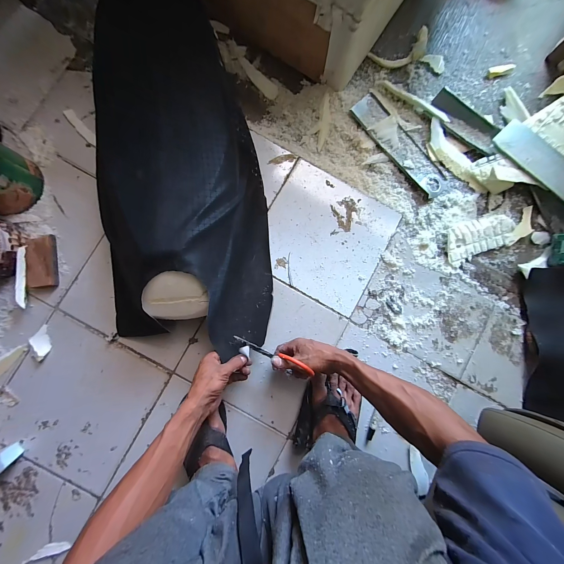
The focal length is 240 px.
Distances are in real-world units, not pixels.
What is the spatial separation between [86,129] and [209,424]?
73.2cm

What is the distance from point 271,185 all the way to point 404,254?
0.360 meters

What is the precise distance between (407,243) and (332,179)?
24.2 centimetres

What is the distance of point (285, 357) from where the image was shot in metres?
0.450

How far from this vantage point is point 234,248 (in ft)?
1.631

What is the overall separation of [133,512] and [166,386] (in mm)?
239

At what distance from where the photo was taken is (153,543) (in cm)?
24.3

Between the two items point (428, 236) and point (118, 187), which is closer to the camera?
point (118, 187)

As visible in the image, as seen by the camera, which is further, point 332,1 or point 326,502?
point 332,1

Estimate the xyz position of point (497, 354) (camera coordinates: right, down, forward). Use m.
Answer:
(0.508, 0.171, 0.568)

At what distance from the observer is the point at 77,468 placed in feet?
1.659

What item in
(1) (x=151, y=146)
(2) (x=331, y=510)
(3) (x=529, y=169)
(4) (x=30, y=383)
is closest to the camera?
(2) (x=331, y=510)

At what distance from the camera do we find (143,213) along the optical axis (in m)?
0.419

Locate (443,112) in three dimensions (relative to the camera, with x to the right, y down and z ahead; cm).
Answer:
(39.3, -41.4, 58.7)

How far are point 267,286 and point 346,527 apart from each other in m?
0.410

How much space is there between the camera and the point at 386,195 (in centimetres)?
59.7

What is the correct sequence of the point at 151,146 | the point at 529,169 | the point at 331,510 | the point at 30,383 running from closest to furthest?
the point at 331,510 → the point at 151,146 → the point at 30,383 → the point at 529,169

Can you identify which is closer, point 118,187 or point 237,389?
point 118,187

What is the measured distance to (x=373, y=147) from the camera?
0.601 m

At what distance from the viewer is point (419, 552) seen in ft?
0.480

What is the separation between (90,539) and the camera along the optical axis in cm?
28.4

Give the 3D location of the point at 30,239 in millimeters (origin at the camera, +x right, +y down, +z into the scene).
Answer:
(-538, -92, 515)

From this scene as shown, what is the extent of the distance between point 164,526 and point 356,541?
0.244 metres
